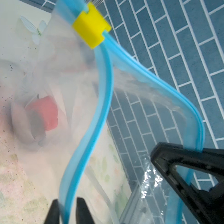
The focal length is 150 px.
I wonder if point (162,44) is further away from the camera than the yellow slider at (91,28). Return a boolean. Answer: True
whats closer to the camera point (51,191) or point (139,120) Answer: Point (51,191)
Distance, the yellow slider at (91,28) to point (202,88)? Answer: Approximately 23.3 inches
